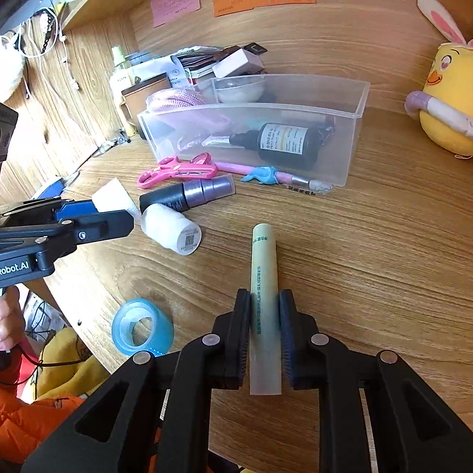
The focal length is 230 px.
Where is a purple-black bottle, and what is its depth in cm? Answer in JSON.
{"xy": [190, 195], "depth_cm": 18.6}
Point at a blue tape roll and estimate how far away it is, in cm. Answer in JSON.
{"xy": [142, 328], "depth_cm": 13.1}
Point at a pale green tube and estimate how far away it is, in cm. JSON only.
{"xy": [264, 287], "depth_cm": 12.0}
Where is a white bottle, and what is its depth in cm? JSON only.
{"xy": [171, 233], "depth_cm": 14.8}
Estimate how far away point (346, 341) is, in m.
0.11
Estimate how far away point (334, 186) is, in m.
0.20
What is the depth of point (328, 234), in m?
0.16
